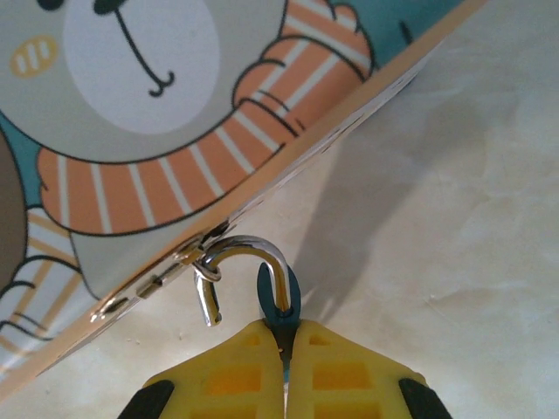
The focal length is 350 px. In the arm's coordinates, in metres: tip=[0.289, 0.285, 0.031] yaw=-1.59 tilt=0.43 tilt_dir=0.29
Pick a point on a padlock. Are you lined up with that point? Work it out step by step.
Padlock: pixel (279, 298)
Going straight down, the gripper lands at: (291, 314)
Error right in the picture: about 0.000 m
Error up in the picture: about 0.012 m
Picture right, in the arm's axes = (cos(yaw), sin(yaw)) = (cos(-1.59), sin(-1.59)) = (-0.019, -1.000)
Picture up, in the arm's axes = (-sin(yaw), cos(yaw)) = (1.000, -0.019)
Move = error right * picture right + error up * picture up = 0.000 * (-0.019, -1.000) + 0.012 * (1.000, -0.019) = (0.012, 0.000) m
Goal = tip + move = (0.289, 0.285) + (0.012, 0.000) = (0.301, 0.285) m
Distance to move = sqrt(0.012^2 + 0.000^2) = 0.012 m
Lined up (within 0.02 m)? 0.012 < 0.02, so yes
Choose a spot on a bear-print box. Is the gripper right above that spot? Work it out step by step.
Bear-print box: pixel (175, 131)
Going straight down, the gripper lands at: (291, 314)
Error right in the picture: about -0.007 m
Error up in the picture: about 0.048 m
Picture right, in the arm's axes = (cos(yaw), sin(yaw)) = (cos(-1.59), sin(-1.59)) = (-0.019, -1.000)
Picture up, in the arm's axes = (-sin(yaw), cos(yaw)) = (1.000, -0.019)
Move = error right * picture right + error up * picture up = -0.007 * (-0.019, -1.000) + 0.048 * (1.000, -0.019) = (0.048, 0.006) m
Goal = tip + move = (0.289, 0.285) + (0.048, 0.006) = (0.337, 0.291) m
Distance to move = sqrt(0.048^2 + 0.006^2) = 0.048 m
Lined up (within 0.02 m)? 0.048 >= 0.02, so no
